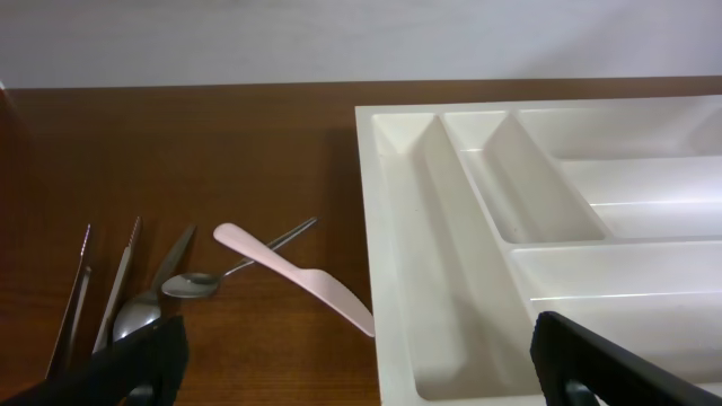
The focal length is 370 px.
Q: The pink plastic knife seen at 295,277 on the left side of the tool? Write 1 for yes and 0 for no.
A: 1
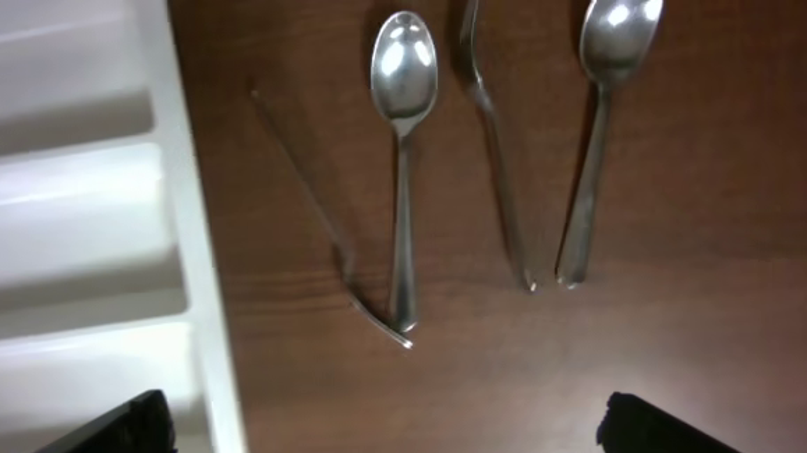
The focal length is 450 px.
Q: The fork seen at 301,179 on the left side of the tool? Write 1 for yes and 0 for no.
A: 1
